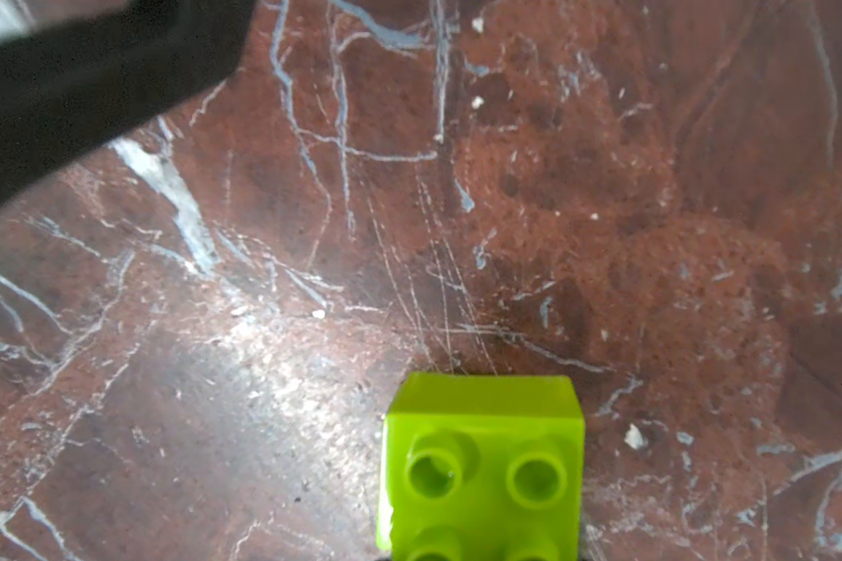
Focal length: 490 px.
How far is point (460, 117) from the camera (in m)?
0.115
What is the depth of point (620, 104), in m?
0.114
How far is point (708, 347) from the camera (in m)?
0.124
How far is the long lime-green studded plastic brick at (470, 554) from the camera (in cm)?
7.9
